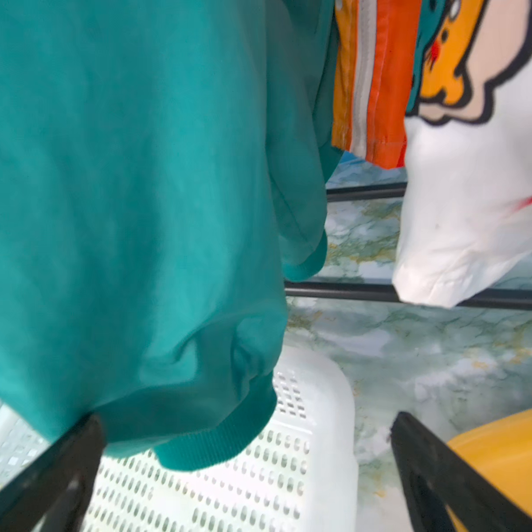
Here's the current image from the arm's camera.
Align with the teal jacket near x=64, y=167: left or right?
left
